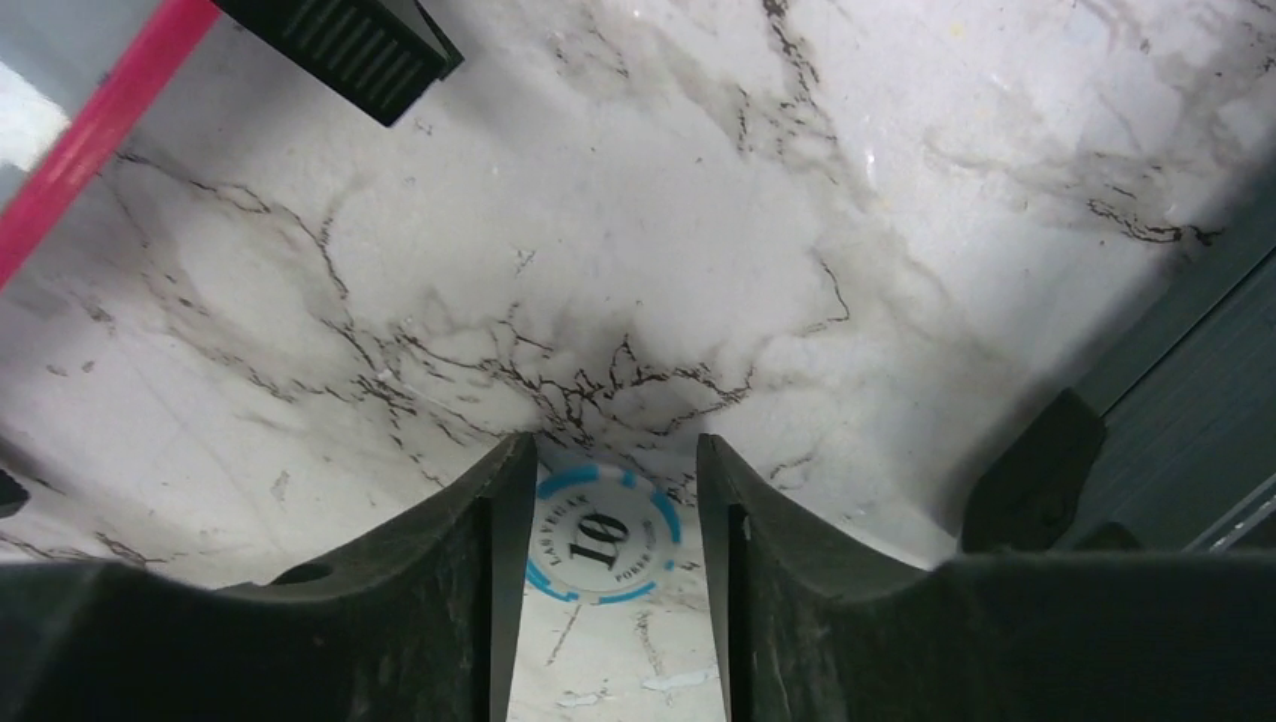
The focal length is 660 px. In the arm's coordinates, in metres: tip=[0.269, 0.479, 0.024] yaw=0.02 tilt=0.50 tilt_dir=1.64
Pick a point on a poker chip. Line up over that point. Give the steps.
Poker chip: at (604, 522)
Going straight down, the gripper lands at: (619, 439)
Offset right in the picture: about -0.004 m
Offset up in the picture: about -0.024 m
Picture right, in the arm's axes = (cos(yaw), sin(yaw)) = (cos(0.02), sin(0.02)) = (1.000, 0.020)
Picture up, in the arm's axes = (-sin(yaw), cos(yaw)) = (-0.020, 1.000)
Move = offset right * picture right + offset up * picture up = -0.004 * (1.000, 0.020) + (-0.024) * (-0.020, 1.000) = (-0.004, -0.024) m
New position = tip + move = (0.269, 0.479) + (-0.004, -0.024) = (0.265, 0.455) m
Length of the move = sqrt((-0.004)^2 + (-0.024)^2) = 0.024 m
Lined up before the move (within 0.02 m)? 0.024 >= 0.02, so no
